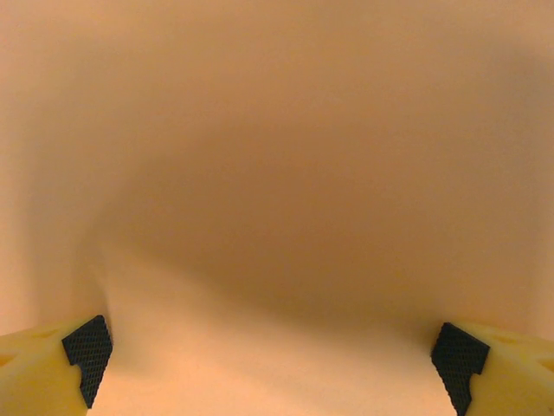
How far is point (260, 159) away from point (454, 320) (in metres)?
0.067

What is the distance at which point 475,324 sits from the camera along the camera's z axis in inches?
3.35

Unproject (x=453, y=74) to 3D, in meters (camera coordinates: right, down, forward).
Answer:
(0.043, -0.032, 0.080)

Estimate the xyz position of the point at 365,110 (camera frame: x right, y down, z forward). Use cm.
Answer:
(2.3, -2.4, 8.2)

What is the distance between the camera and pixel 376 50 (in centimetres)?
8.0

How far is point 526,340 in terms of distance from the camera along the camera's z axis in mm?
76

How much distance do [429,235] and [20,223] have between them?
0.109m

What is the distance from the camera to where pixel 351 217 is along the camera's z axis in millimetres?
87

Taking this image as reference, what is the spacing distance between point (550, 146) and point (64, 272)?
0.427 feet

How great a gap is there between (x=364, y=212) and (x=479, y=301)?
0.040 m

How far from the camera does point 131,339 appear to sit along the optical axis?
97 mm

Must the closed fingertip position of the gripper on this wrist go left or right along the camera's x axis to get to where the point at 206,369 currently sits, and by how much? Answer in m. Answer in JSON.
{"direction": "left", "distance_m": 0.019}

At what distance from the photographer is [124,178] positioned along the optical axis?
0.088 meters

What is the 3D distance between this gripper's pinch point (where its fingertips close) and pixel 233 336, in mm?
12

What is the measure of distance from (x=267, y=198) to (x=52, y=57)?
0.209 feet

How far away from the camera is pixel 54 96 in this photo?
85 mm

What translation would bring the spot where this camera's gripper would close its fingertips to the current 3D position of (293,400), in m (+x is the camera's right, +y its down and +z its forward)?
(0.005, 0.021, 0.004)

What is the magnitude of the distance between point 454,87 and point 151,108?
0.074 metres

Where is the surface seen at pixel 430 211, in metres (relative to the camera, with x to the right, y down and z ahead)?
(0.041, 0.000, 0.086)

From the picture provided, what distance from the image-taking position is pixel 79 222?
3.58 inches

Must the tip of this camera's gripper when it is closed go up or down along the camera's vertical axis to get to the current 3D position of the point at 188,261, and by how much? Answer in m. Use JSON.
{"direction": "up", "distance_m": 0.021}

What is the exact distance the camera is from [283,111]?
0.083m
